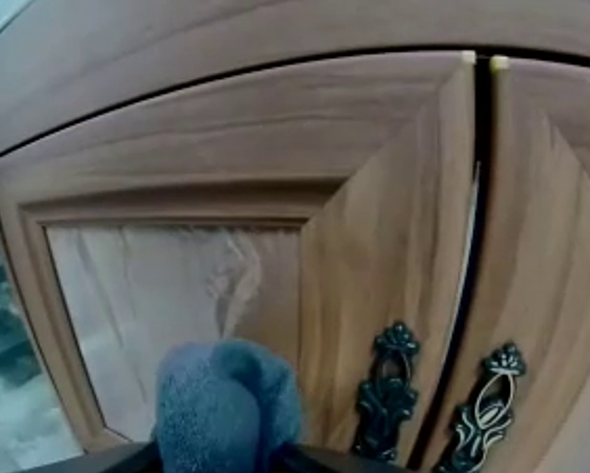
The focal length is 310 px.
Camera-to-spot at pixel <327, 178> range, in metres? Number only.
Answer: 0.099
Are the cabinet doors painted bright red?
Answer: No, they are brown wood.
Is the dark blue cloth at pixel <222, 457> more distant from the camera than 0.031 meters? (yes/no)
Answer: yes
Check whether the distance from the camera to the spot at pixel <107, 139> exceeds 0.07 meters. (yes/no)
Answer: yes
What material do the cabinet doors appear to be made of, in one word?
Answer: Wood
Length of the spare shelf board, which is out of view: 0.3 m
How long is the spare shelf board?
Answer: The spare shelf board is 0.3 m long.
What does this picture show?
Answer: A gripper holds a blue cloth in front of wooden cabinet doors with ornate dark metal handles.
